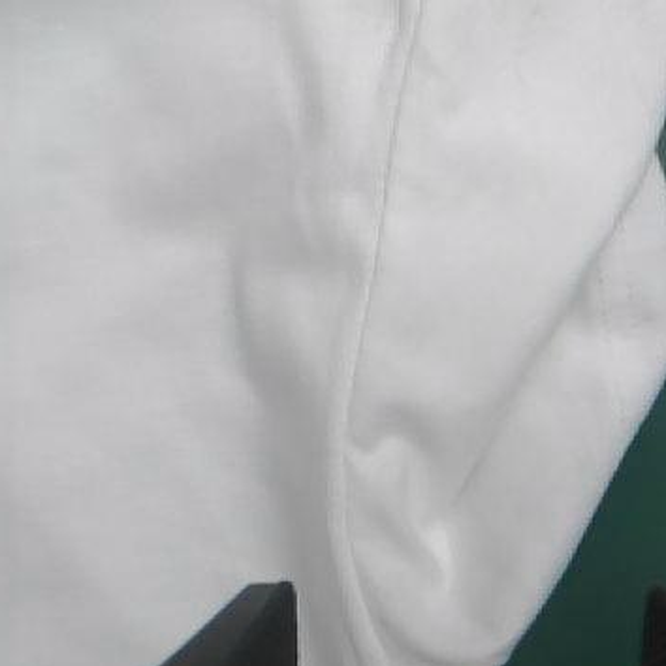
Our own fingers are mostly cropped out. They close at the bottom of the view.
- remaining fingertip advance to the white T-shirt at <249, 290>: 11 cm
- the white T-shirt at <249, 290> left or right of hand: left
